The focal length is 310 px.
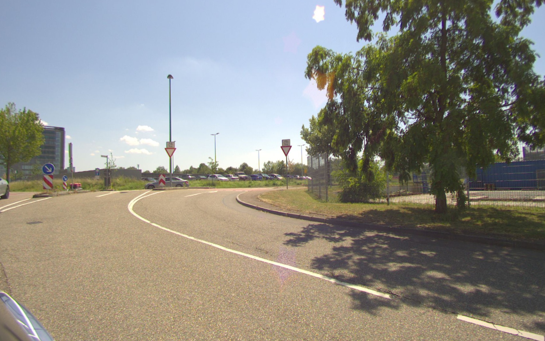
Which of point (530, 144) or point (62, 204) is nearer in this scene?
point (530, 144)

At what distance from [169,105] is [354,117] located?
17166 mm

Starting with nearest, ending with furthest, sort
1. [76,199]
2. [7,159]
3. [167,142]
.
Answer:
1. [76,199]
2. [167,142]
3. [7,159]

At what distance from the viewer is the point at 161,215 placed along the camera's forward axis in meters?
9.83

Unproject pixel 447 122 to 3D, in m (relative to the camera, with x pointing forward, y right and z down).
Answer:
(7.03, 4.00, -1.07)

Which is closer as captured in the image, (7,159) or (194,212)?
(194,212)

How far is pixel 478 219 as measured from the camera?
7.54 metres

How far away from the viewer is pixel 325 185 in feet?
44.6

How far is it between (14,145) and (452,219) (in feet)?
143

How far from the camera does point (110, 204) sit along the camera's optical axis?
41.6 feet

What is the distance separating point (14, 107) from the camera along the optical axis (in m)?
34.2

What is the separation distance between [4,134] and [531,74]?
4243 centimetres

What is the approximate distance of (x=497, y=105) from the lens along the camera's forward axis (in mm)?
6715

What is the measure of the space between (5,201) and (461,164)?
18.8 meters

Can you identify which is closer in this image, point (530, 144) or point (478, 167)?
point (478, 167)

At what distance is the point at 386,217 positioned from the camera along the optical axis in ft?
27.0

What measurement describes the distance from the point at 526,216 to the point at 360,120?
453cm

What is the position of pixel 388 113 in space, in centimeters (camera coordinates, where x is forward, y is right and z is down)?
(912, 345, -166)

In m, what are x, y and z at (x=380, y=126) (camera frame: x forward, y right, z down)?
(8.77, 3.08, -1.23)

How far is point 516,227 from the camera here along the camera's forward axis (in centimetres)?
653

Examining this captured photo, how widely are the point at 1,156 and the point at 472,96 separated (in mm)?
44028

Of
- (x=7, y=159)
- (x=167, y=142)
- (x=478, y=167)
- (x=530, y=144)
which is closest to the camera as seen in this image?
(x=478, y=167)

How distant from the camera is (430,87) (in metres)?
6.96
